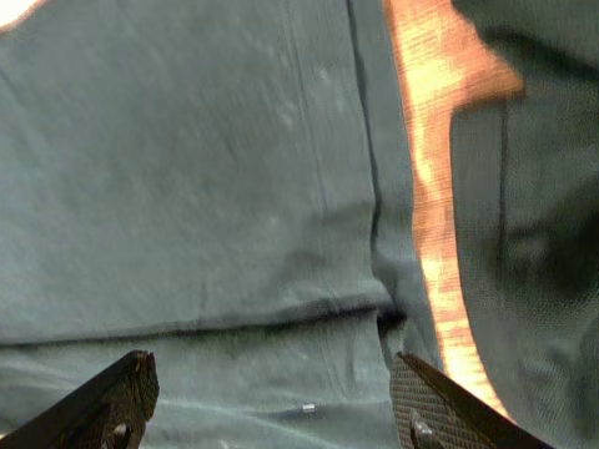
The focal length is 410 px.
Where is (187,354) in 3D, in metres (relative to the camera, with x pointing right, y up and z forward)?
(-0.060, -0.069, 0.212)

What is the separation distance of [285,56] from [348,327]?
110mm

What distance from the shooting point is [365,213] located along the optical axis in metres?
0.157

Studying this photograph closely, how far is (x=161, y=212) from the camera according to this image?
0.188m

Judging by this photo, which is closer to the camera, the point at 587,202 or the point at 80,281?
the point at 587,202

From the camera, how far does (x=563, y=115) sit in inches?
4.41

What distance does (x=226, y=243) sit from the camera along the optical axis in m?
0.182

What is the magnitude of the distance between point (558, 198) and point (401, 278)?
0.059 m

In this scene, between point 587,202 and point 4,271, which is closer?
point 587,202

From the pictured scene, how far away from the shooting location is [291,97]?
0.492 ft

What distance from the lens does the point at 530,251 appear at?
0.426 ft

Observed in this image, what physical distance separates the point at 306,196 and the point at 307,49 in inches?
2.13

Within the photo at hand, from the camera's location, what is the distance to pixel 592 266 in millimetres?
120

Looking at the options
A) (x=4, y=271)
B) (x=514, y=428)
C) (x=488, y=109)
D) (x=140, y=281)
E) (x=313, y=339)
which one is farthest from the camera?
(x=4, y=271)

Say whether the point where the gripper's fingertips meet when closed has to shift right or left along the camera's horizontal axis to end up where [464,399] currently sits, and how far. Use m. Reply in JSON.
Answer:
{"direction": "right", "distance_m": 0.035}

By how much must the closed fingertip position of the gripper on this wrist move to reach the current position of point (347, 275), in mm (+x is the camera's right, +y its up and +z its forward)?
(26, 14, 73)

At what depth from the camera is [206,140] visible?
0.549 feet

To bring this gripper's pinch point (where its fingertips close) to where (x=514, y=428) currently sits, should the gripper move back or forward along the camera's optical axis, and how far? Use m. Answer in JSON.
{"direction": "back", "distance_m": 0.032}

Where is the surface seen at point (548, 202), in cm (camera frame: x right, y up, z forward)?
(7.5, 0.7, 12.7)

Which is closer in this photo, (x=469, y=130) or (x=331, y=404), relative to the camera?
(x=469, y=130)

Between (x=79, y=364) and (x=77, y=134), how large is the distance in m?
0.153

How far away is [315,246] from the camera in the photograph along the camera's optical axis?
16.8cm

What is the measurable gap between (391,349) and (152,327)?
0.423 feet

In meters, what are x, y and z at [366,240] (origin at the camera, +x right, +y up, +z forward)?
(0.026, -0.006, 0.160)

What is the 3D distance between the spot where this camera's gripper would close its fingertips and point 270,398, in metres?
0.109

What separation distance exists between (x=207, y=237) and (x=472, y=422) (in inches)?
5.53

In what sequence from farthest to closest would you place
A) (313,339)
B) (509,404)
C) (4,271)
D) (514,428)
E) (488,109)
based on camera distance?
(4,271), (313,339), (509,404), (488,109), (514,428)
